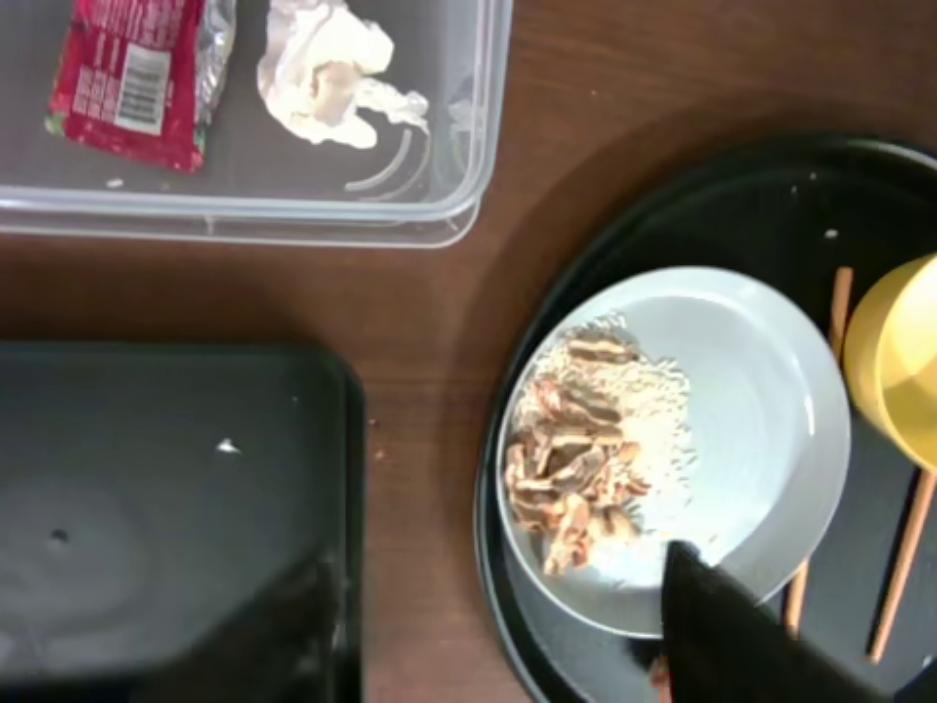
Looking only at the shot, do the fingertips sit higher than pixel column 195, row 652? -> yes
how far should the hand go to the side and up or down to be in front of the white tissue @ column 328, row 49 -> left by 6.8 centimeters, up by 7.0 centimeters
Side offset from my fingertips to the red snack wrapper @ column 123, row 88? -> left by 14.7 centimeters
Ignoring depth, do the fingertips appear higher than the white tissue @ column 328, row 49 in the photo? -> no
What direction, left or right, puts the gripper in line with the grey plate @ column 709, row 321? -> right
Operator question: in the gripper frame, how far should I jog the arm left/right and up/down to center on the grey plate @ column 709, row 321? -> right by 10.3 centimeters, down by 5.4 centimeters
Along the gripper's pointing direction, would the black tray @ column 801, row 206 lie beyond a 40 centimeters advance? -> no
